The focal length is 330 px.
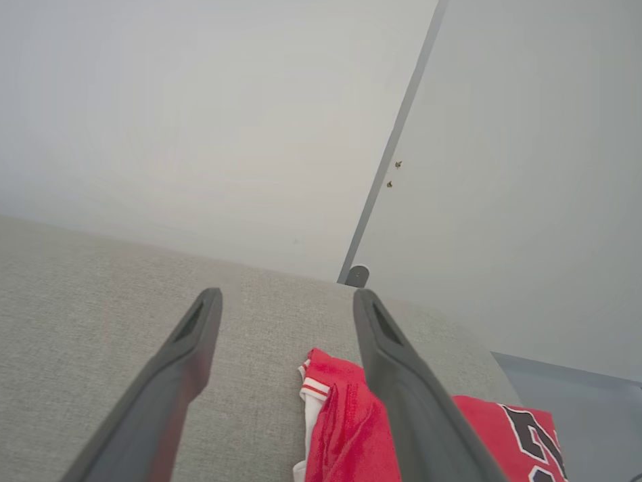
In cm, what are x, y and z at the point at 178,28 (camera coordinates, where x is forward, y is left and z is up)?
(43.4, 19.3, 29.2)

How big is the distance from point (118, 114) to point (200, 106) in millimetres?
134

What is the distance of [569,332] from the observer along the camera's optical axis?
33.52 inches

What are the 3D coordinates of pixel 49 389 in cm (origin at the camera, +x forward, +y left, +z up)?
(22.0, 19.6, -10.8)

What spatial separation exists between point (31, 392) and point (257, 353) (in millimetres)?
174

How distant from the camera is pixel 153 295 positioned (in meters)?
0.331

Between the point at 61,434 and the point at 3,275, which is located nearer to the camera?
the point at 61,434

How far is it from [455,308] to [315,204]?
0.443 meters

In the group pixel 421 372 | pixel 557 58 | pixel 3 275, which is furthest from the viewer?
pixel 557 58

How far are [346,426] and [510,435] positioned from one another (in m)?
0.133

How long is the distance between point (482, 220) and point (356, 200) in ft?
0.941

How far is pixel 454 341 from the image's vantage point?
445mm

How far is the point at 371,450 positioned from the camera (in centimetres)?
22.5

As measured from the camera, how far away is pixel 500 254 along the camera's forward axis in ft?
2.455

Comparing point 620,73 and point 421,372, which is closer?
point 421,372

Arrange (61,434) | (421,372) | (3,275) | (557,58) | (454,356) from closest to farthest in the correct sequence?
(421,372) → (61,434) → (3,275) → (454,356) → (557,58)

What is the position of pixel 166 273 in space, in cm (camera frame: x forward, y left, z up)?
(37.0, 17.7, -3.8)

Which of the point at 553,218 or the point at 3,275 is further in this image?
the point at 553,218

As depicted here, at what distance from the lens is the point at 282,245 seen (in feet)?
2.056

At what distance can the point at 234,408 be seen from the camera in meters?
0.259

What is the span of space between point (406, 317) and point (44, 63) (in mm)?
636

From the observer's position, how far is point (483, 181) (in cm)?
67.0

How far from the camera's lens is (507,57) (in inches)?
22.22
